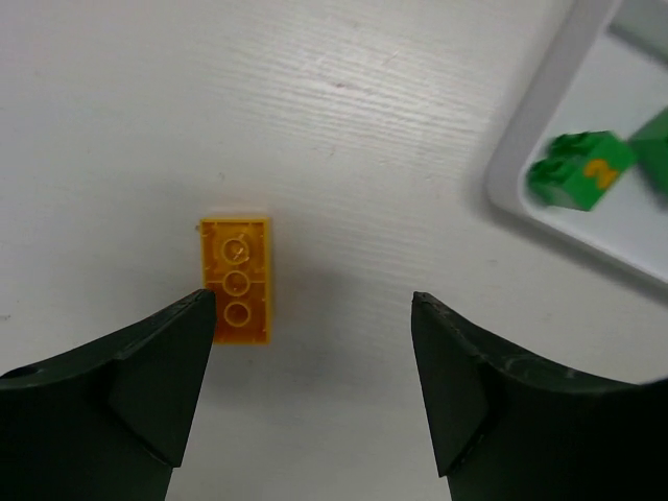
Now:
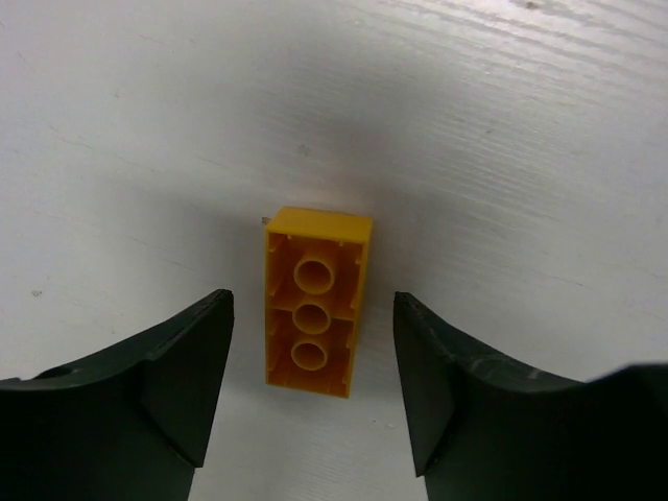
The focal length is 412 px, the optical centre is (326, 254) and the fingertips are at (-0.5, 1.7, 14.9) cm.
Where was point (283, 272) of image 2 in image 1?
[214, 254]
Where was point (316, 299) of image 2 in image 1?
[238, 268]
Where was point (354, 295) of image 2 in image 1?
[263, 263]
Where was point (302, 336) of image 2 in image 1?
[231, 299]
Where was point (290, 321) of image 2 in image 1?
[222, 289]
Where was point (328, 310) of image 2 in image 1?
[247, 276]
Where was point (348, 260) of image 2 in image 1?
[256, 238]
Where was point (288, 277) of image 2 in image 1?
[217, 256]
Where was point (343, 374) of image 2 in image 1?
[263, 324]
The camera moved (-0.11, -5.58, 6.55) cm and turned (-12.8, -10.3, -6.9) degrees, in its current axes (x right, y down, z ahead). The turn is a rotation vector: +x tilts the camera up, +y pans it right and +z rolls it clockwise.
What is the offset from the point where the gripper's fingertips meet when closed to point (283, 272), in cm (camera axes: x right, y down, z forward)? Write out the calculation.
Match in image 1: (214, 254)
Lens distortion: small
Without the rotation = (214, 254) rotated by (12.8, 10.3, 6.9) degrees = (295, 153)
Disparity in y = 153 − 272 = -119 px
Pixels from centre = 153 − 254 = -101 px
Depth = (focal length × move down − pixels from centre × move ahead) ÷ disparity = (412 × (-5.58) − (-101) × 6.55) ÷ (-119) = (-2298.96 − (-661.55)) ÷ (-119) = -1637.41 ÷ (-119) = 13.8 cm
Right of the camera = (x − centre x) × depth ÷ focal length = (283 − 326) × 13.8 ÷ 412 = -1.4 cm
Down from the camera = (y − centre y) × depth ÷ focal length = (272 − 254) × 13.8 ÷ 412 = 0.6 cm
Offset = (right, down, depth) − fingertips = (-1.4, 0.6, 13.8) − (-0.5, 1.7, 14.9) = (-0.9, -1.1, -1.1) cm
Between the fingers? maybe
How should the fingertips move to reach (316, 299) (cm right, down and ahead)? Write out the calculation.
Match in image 1: (238, 268)
Lens distortion: small
Without the rotation = (238, 268) rotated by (12.8, 10.3, 6.9) degrees = (317, 169)
Disparity in y = 169 − 299 = -130 px
Pixels from centre = 169 − 254 = -85 px
Depth = (focal length × move down − pixels from centre × move ahead) ÷ disparity = (412 × (-5.58) − (-85) × 6.55) ÷ (-130) = (-2298.96 − (-556.75)) ÷ (-130) = -1742.21 ÷ (-130) = 13.4 cm
Right of the camera = (x − centre x) × depth ÷ focal length = (316 − 326) × 13.4 ÷ 412 = -0.3 cm
Down from the camera = (y − centre y) × depth ÷ focal length = (299 − 254) × 13.4 ÷ 412 = 1.5 cm
Offset = (right, down, depth) − fingertips = (-0.3, 1.5, 13.4) − (-0.5, 1.7, 14.9) = (0.2, -0.2, -1.5) cm
Between the fingers? maybe
